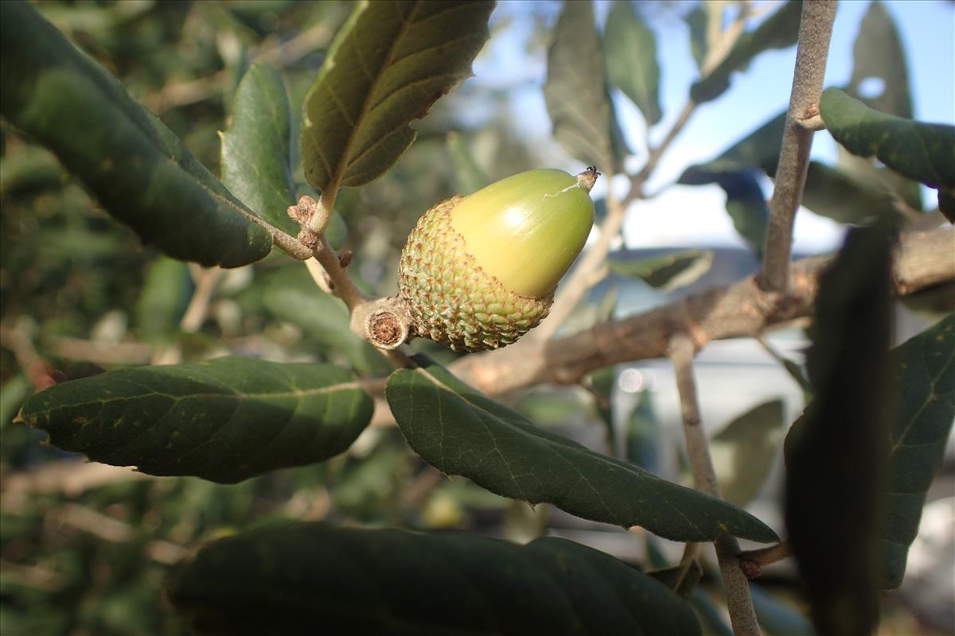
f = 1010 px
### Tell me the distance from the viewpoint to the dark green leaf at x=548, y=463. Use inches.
About 3.9 in

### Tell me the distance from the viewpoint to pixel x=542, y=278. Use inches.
About 4.1 in

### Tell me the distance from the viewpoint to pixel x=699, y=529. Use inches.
About 3.7 in

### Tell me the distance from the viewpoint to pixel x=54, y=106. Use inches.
About 2.9 in

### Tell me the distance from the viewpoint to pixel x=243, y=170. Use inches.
About 4.4 in

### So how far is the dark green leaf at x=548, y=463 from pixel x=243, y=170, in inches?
About 1.8 in

